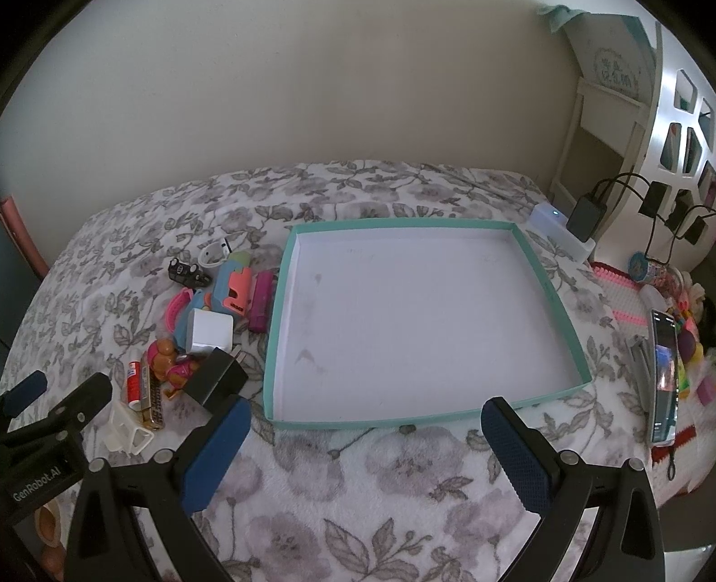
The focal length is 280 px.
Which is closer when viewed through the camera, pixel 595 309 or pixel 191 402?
pixel 191 402

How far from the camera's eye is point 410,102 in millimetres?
447

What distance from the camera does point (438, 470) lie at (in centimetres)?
17.6

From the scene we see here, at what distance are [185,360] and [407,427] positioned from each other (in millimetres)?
210

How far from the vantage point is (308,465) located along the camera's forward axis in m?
0.18

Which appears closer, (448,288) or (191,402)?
(191,402)

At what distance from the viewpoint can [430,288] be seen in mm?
290

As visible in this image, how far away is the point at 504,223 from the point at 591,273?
0.17 metres

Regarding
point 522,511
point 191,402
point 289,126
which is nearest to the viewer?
point 522,511

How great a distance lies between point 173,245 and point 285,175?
0.24 meters

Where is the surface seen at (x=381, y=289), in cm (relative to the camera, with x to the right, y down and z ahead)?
(2.5, -0.2, 29.2)

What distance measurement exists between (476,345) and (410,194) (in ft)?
0.89

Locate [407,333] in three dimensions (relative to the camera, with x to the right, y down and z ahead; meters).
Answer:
(0.047, 0.039, 0.256)

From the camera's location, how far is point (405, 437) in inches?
7.71

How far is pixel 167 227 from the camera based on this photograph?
16.61 inches

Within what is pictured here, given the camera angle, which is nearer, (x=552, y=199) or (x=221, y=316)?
(x=221, y=316)

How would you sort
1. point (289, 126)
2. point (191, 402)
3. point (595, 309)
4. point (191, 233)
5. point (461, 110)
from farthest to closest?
point (289, 126), point (461, 110), point (191, 233), point (595, 309), point (191, 402)

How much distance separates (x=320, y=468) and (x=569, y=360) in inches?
10.09

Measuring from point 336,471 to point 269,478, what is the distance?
55 millimetres

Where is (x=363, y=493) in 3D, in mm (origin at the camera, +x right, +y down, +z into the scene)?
(3, 150, 168)

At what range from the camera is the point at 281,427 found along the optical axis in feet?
0.63

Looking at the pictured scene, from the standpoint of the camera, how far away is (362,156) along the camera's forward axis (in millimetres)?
536

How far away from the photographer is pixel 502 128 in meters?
0.46
